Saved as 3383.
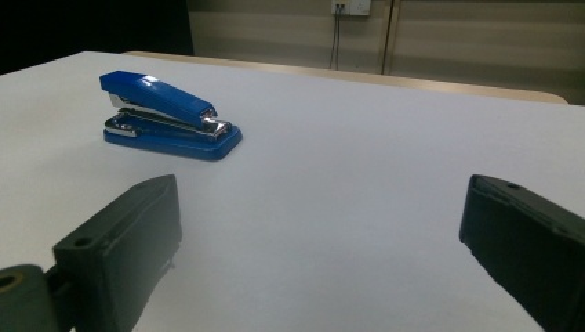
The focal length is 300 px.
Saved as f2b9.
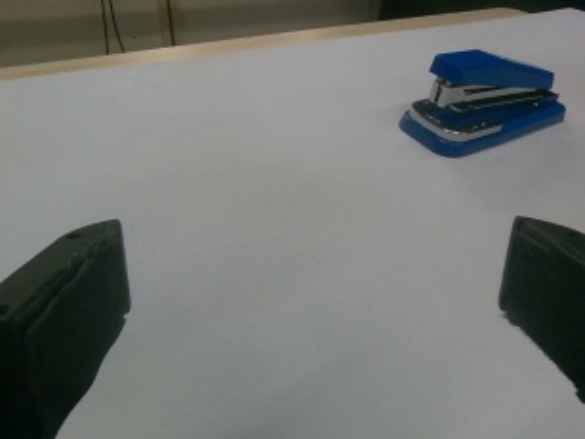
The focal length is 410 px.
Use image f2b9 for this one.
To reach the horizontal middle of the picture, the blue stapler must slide left.
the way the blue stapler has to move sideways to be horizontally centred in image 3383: right.
